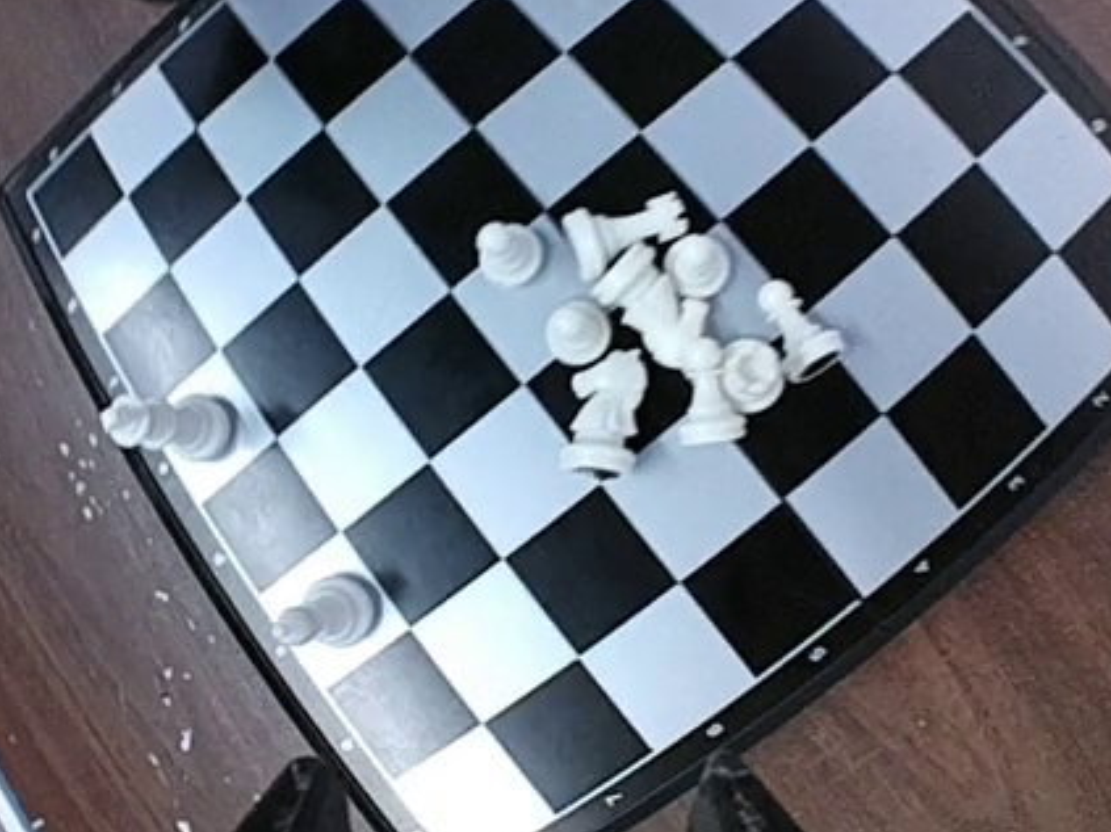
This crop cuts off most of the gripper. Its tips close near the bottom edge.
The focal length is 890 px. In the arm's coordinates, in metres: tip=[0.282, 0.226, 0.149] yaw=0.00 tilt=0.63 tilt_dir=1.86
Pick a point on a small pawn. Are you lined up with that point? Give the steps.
Small pawn: at (340, 610)
Going straight down, the gripper lands at: (618, 632)
Offset right in the image ≈ -0.072 m
Offset up in the image ≈ 0.005 m
Image right, in the arm's axes = (cos(yaw), sin(yaw)) = (cos(0.00), sin(0.00)) = (1.000, 0.000)
Image up, in the arm's axes = (-sin(yaw), cos(yaw)) = (0.000, 1.000)
Move = offset right * image right + offset up * image up = -0.072 * (1.000, 0.000) + 0.005 * (0.000, 1.000) = (-0.072, 0.005) m
New position = tip + move = (0.282, 0.226) + (-0.072, 0.005) = (0.210, 0.231) m
Length of the move = sqrt((-0.072)^2 + 0.005^2) = 0.072 m
Lined up (within 0.02 m)? 0.072 >= 0.02, so no
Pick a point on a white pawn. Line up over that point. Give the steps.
White pawn: at (508, 248)
Going straight down, the gripper lands at: (618, 632)
Offset right in the image ≈ -0.022 m
Offset up in the image ≈ 0.094 m
Image right, in the arm's axes = (cos(yaw), sin(yaw)) = (cos(0.00), sin(0.00)) = (1.000, 0.000)
Image up, in the arm's axes = (-sin(yaw), cos(yaw)) = (0.000, 1.000)
Move = offset right * image right + offset up * image up = -0.022 * (1.000, 0.000) + 0.094 * (0.000, 1.000) = (-0.022, 0.094) m
New position = tip + move = (0.282, 0.226) + (-0.022, 0.094) = (0.260, 0.320) m
Length of the move = sqrt((-0.022)^2 + 0.094^2) = 0.097 m
Lined up already (within 0.02 m)? 0.097 >= 0.02, so no
